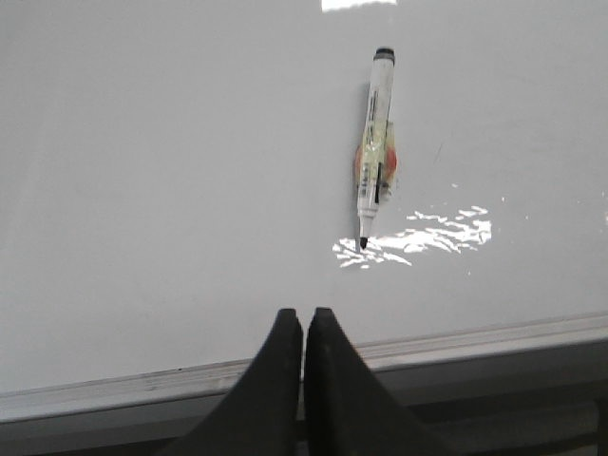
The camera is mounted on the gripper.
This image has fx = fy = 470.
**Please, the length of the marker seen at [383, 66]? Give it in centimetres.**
13.8 cm

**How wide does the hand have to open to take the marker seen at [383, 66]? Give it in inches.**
0.6 in

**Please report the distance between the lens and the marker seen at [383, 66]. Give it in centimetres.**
32.4 cm

